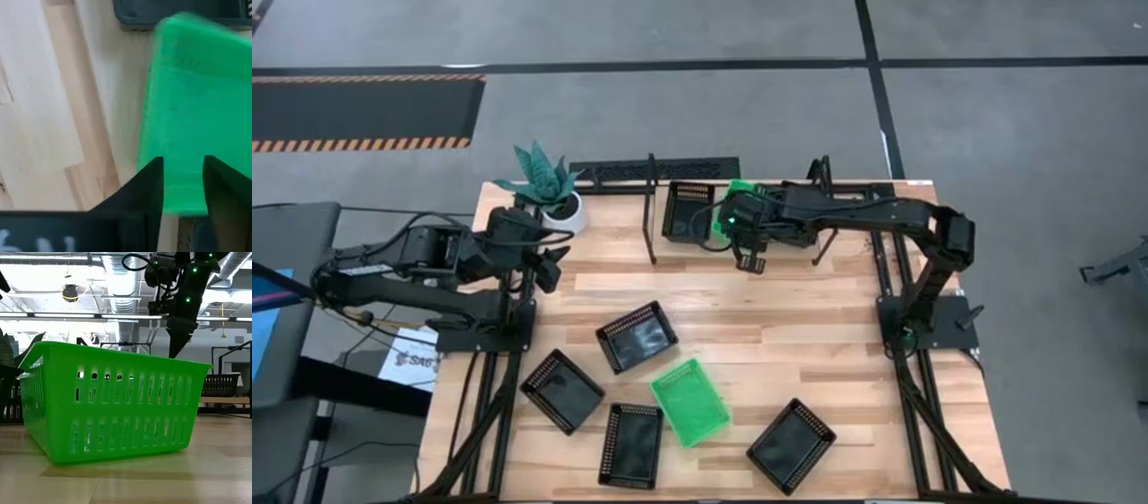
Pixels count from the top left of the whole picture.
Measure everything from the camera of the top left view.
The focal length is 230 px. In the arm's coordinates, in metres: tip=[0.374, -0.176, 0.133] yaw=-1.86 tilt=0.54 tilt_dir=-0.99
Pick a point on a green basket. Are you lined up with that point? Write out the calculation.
Green basket: pixel (237, 120)
Spot straight below the gripper: (132, 152)
Offset right in the picture ≈ 0.109 m
Offset up in the picture ≈ 0.033 m
Picture right, in the arm's axes = (cos(yaw), sin(yaw)) = (cos(-1.86), sin(-1.86)) = (-0.285, -0.958)
Picture up, in the arm's axes = (-sin(yaw), cos(yaw)) = (0.958, -0.285)
Move = offset right × picture right + offset up × picture up = 0.109 × (-0.285, -0.958) + 0.033 × (0.958, -0.285) = (0.001, -0.114) m
Target = tip + move = (0.374, -0.176) + (0.001, -0.114) = (0.375, -0.290) m
Length of the move = √(0.001² + (-0.114)²) = 0.114 m
Lined up (within 0.02 m)? 0.114 ≥ 0.02, so no
